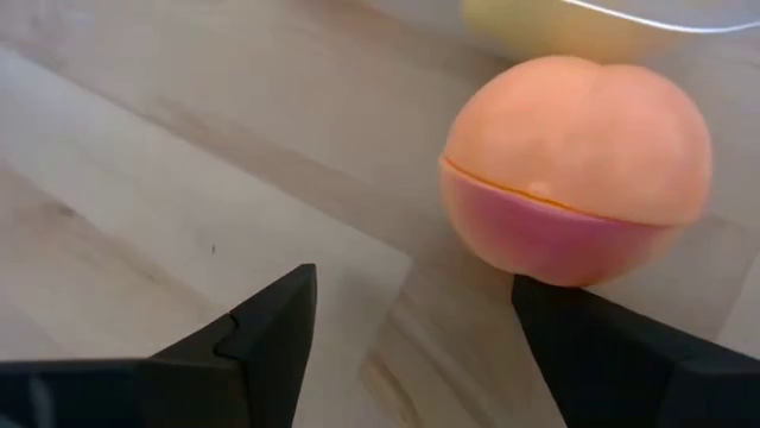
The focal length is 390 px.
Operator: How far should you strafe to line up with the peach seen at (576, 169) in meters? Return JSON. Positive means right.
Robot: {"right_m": 0.026}
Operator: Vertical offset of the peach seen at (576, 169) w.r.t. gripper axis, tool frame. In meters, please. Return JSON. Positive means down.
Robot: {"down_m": -0.039}
